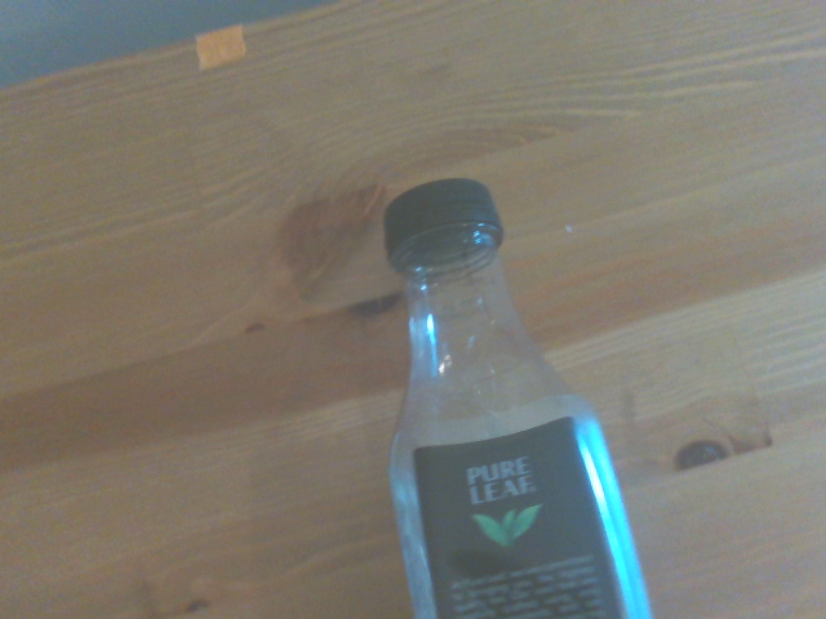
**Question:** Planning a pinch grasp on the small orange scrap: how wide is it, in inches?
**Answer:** 0.9 inches.

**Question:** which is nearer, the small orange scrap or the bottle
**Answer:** The bottle.

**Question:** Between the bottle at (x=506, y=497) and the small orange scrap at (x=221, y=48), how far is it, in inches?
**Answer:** 9.3 inches.

